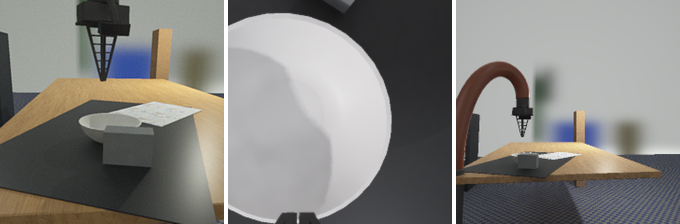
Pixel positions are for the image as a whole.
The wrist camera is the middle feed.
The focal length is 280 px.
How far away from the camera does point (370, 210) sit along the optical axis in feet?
0.835

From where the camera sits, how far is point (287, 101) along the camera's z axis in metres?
0.224

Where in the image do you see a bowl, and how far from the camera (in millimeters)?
(283, 117), 226 millimeters

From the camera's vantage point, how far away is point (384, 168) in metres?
0.248

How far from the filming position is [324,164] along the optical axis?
0.748 feet

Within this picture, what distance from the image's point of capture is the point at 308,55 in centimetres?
20.8

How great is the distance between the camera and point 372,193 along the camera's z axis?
251mm

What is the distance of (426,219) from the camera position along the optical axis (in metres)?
0.261

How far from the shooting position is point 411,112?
0.787 feet

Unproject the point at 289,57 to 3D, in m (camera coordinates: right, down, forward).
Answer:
(-0.038, -0.041, 0.211)

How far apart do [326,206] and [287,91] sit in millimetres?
93

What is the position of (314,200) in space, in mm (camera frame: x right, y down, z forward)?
(-20, 67, 213)
